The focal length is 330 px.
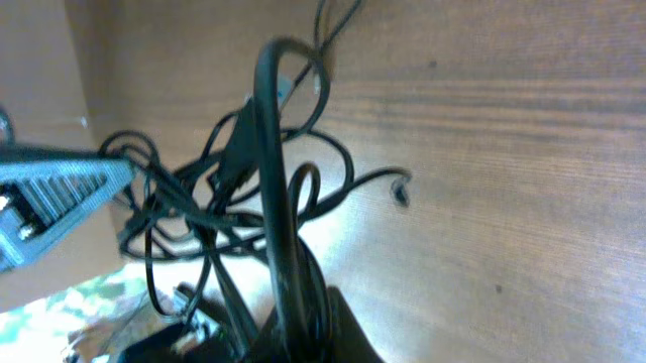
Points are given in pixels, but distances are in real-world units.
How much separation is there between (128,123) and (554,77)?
0.698 meters

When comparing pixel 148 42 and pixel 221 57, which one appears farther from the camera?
pixel 148 42

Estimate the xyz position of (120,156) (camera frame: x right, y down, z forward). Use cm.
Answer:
(-12.8, -1.5, 21.0)

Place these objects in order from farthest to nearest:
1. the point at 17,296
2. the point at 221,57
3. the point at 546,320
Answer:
the point at 17,296 → the point at 221,57 → the point at 546,320

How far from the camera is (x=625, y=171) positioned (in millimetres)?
190

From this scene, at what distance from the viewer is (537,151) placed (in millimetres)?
216

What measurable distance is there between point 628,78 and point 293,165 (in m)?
0.280

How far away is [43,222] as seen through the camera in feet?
0.628

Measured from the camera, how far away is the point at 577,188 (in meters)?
0.206

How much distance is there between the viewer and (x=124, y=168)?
0.206 metres

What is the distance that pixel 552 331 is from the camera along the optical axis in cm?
23.4

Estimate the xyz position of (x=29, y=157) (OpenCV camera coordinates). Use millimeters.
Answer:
(-163, -13, 182)

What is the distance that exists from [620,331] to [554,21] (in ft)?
0.656

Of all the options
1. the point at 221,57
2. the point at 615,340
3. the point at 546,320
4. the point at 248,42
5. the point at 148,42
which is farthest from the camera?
the point at 148,42

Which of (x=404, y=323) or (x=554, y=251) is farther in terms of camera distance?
(x=404, y=323)

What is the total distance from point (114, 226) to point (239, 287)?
1.838 feet

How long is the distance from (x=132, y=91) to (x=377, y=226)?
544 mm

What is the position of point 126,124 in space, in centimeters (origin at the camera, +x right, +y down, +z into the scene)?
(-39.3, -11.4, 66.1)

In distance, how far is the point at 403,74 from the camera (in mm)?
265

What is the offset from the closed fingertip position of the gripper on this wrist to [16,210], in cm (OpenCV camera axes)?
(-16.9, -1.8, 8.6)

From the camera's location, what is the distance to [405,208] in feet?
0.953

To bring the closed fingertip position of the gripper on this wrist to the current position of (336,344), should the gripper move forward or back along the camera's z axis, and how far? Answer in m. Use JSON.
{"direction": "back", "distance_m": 0.034}

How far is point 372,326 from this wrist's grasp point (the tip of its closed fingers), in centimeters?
28.5

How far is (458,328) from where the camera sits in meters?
0.282

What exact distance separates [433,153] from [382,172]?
0.168ft

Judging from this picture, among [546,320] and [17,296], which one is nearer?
[546,320]

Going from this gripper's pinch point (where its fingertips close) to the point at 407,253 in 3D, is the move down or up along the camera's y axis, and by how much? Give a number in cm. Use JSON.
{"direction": "down", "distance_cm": 3.2}
